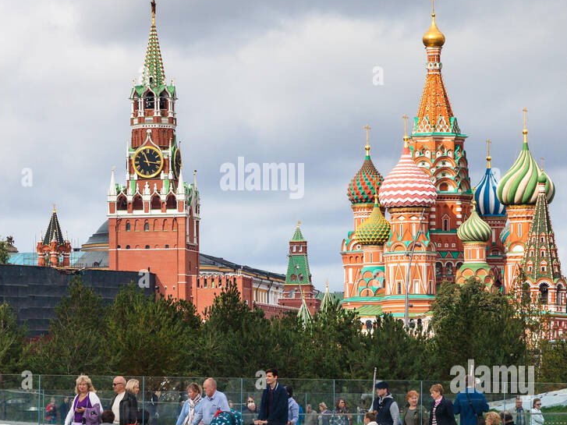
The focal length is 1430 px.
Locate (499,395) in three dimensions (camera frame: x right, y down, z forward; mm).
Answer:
(5748, 4878, 38176)

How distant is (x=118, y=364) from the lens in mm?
69501

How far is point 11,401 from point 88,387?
502 cm

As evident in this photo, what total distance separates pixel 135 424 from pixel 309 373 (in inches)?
1746

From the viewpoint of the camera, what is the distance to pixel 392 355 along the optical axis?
230ft

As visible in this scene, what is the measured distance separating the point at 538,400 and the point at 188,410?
9271 mm

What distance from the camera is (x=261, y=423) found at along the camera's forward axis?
2602 cm

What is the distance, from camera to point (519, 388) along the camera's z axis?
41.8 metres

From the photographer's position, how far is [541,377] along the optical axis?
238 feet

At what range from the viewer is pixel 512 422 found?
1183 inches

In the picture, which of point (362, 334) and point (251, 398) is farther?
point (362, 334)

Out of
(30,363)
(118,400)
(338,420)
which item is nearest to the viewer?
(118,400)

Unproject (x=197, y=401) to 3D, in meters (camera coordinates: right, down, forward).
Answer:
(-1.57, 3.48, 26.22)

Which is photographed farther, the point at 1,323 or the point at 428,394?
the point at 1,323

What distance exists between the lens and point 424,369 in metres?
69.1

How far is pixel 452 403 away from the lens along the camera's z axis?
1169 inches

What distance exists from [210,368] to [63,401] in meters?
44.4

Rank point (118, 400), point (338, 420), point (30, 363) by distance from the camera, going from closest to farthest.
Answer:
point (118, 400), point (338, 420), point (30, 363)

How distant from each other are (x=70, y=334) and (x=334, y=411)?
1662 inches

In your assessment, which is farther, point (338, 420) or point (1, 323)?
point (1, 323)

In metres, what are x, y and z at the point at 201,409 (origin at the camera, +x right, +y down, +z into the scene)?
(-1.49, 3.60, 26.08)

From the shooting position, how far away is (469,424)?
1100 inches

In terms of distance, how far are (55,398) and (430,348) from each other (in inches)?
1882
